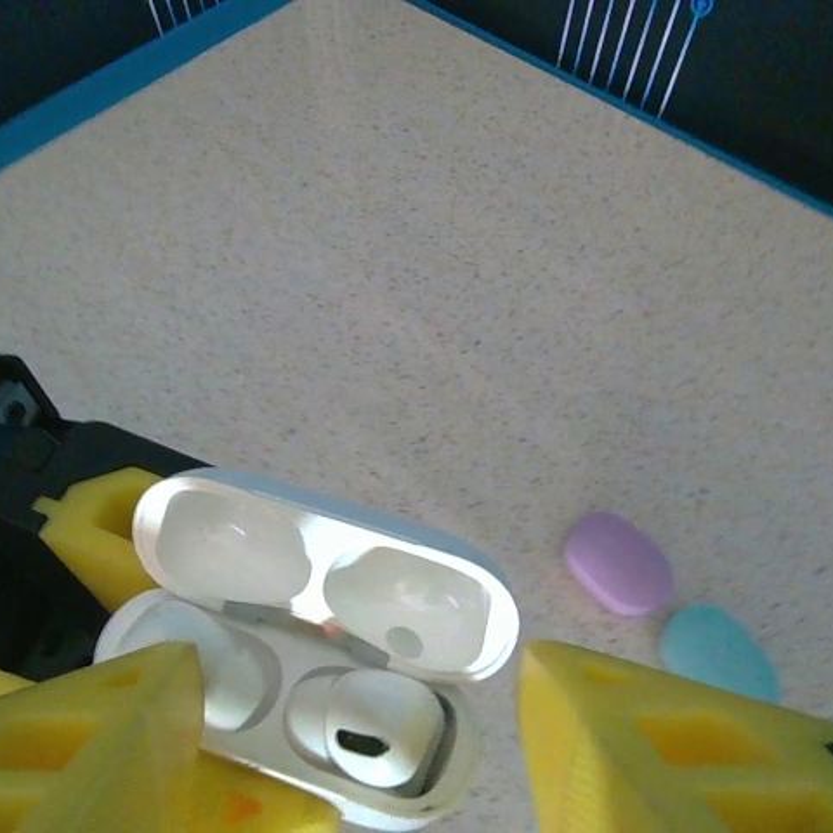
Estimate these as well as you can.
After going 5 in forward, am I still short of the teal bud at 719,651? Answer yes or no. -> Yes.
What's the depth of the white earbud in this frame? Roughly is fine. -> The camera is 4 in from the white earbud.
Is the purple bud at 618,564 less than 5 in away from the gripper tips or not? Answer yes or no. -> No.
If I wanted my jaws lined up with the teal bud at 719,651, how far would I slide sideways? Roughly is fine. -> 7 in to the right, approximately.
Check whether the white charging case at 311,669 sits less than 0.89 in away from the jaw tips. Answer yes or no. -> Yes.
